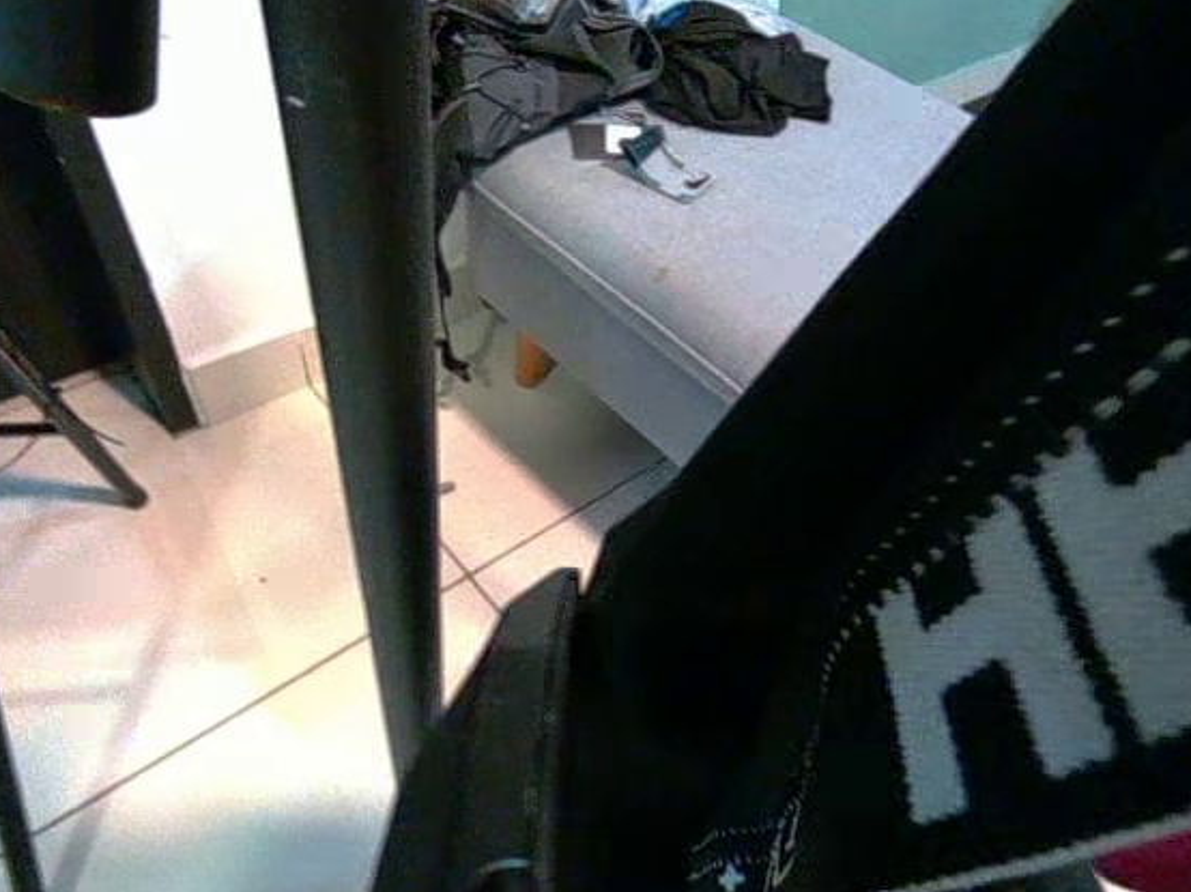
(1) depth of the black garment near (729,78)
(Unit: centimetres)
Solution: 78.2 cm
(2) How far does the black garment near (729,78) extend at its longest (centimetres)?
Solution: 15.8 cm
